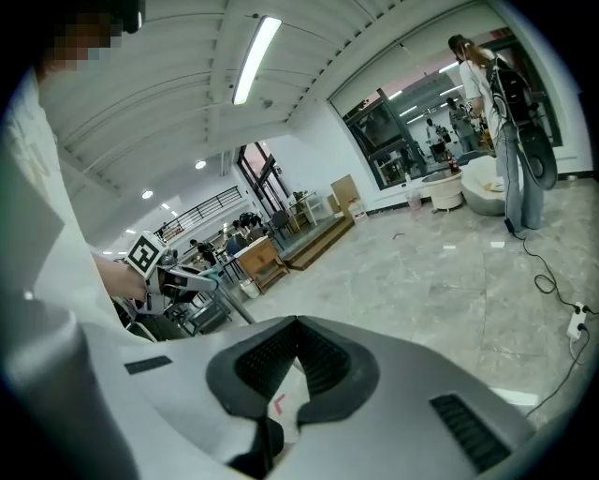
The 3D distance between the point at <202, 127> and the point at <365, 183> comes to 306.9 cm.
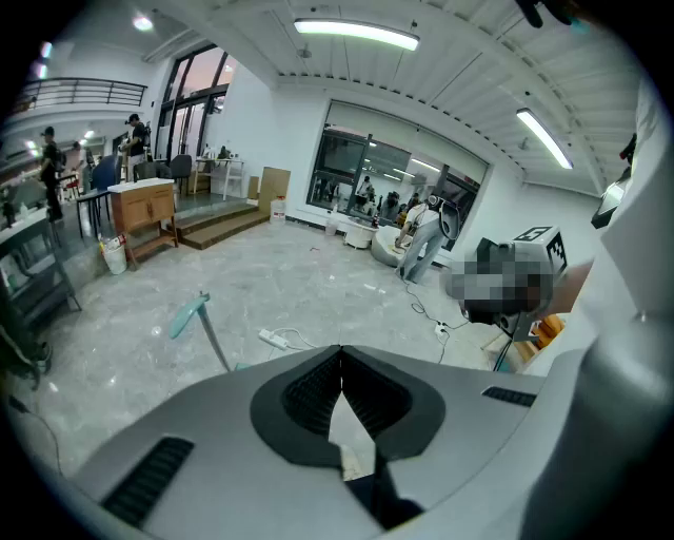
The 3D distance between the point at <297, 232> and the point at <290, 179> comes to 112.3 cm.
